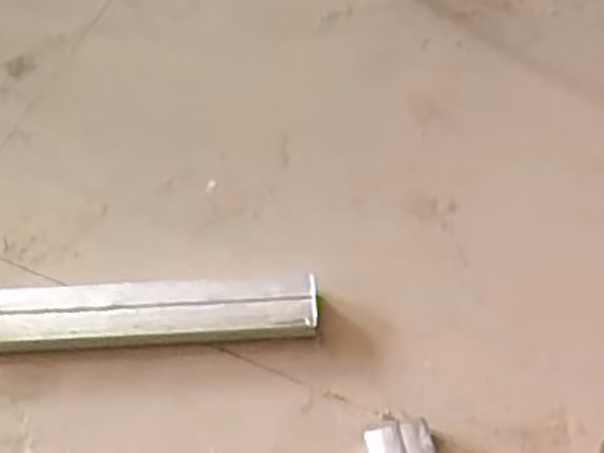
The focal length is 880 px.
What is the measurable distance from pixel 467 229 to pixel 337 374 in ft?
0.434

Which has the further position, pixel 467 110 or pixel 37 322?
pixel 467 110

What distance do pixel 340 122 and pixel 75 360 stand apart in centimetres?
23.3

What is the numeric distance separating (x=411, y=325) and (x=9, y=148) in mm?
302

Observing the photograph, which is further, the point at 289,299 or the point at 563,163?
the point at 563,163

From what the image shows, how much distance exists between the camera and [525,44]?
0.654 meters

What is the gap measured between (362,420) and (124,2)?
14.88 inches

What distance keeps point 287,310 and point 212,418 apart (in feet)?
0.248

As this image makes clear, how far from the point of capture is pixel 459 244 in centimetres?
56.6

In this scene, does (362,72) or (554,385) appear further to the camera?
(362,72)

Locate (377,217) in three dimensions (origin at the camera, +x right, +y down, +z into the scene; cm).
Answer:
(4.9, -0.6, 57.3)

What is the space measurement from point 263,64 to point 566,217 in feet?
0.767

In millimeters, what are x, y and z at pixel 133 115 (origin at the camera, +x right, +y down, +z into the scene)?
(-119, -79, 623)

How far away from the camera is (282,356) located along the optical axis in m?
0.523

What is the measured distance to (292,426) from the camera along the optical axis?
1.647 ft

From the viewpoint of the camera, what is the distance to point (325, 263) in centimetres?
55.0

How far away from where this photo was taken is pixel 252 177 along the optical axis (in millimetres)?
586

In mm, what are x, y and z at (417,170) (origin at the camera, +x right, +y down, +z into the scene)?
(77, -38, 592)

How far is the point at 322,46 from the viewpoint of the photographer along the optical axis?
0.638 metres

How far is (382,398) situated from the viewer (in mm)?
507

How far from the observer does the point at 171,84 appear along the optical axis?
636 millimetres
